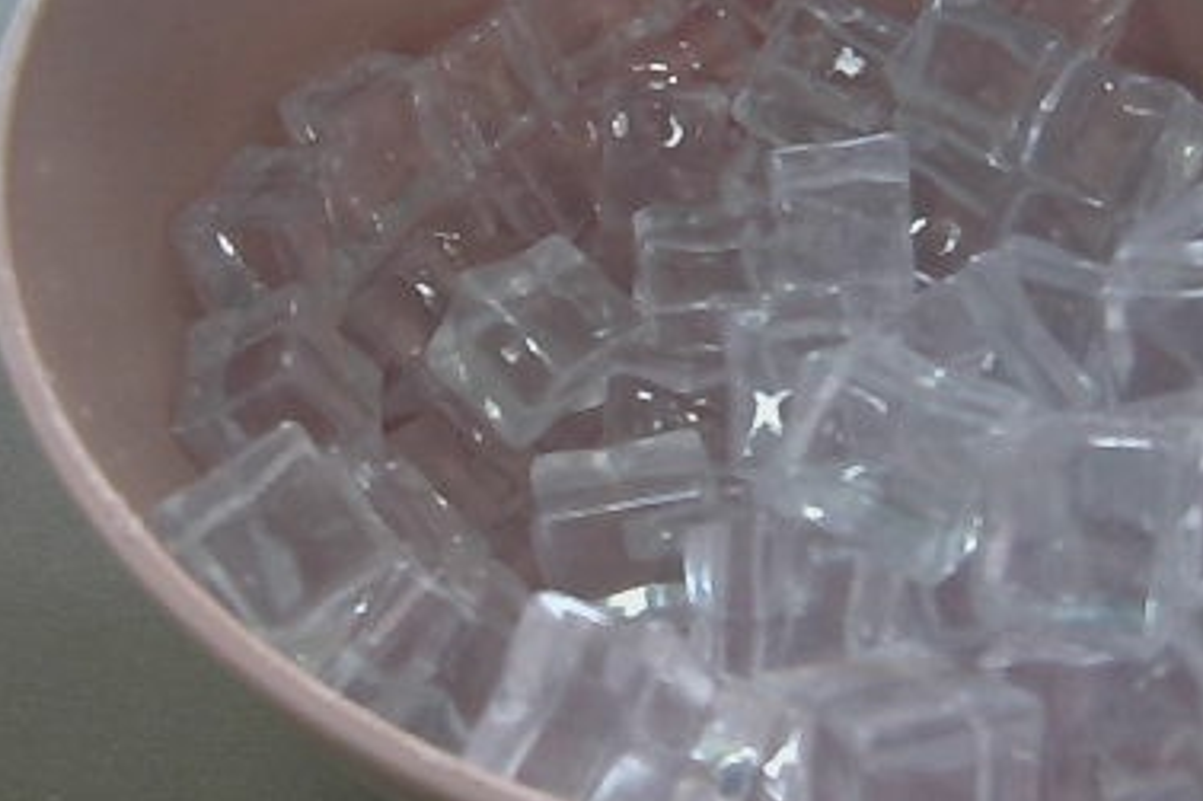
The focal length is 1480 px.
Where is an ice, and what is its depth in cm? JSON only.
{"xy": [904, 764], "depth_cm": 15.2}
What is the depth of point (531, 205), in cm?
24.5
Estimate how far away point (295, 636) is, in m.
0.16
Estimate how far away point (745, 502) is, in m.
0.19
